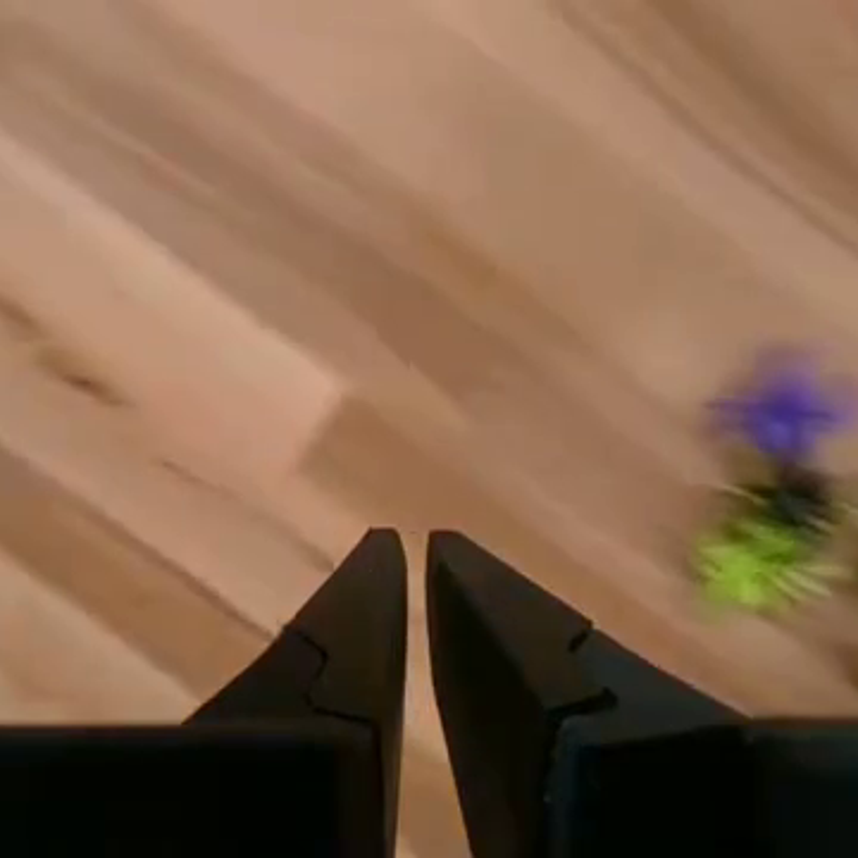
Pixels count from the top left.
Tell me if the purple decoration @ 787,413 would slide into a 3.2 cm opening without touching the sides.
yes
